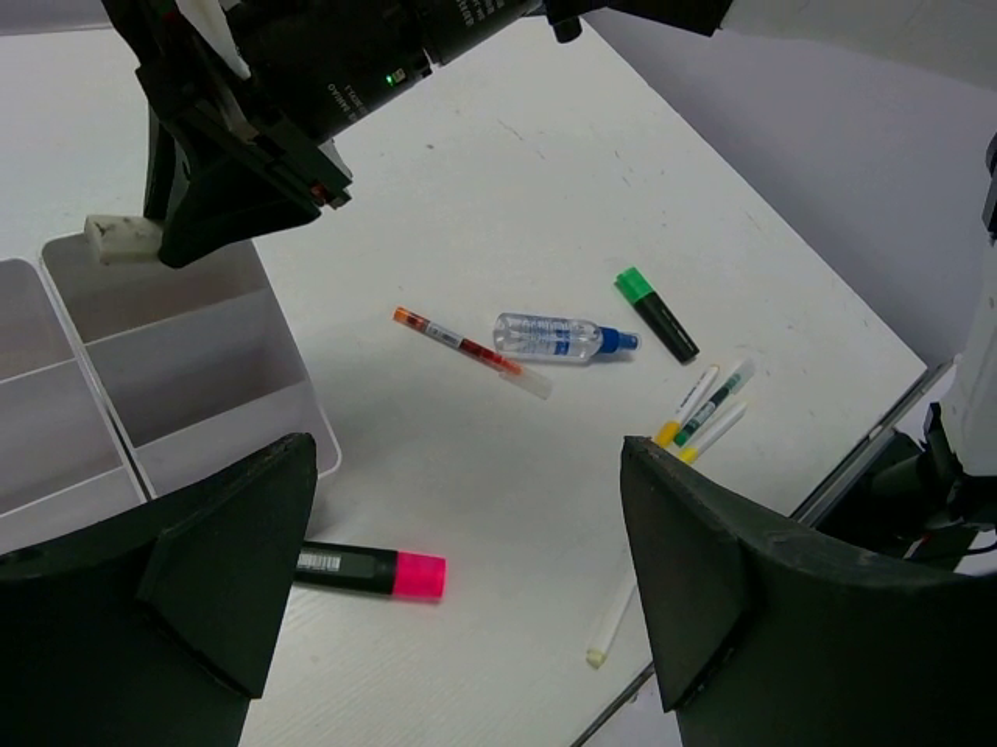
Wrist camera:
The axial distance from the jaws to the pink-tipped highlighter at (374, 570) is 6 cm.
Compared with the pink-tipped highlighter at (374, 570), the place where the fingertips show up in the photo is higher.
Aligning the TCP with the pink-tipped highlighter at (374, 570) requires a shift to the left.
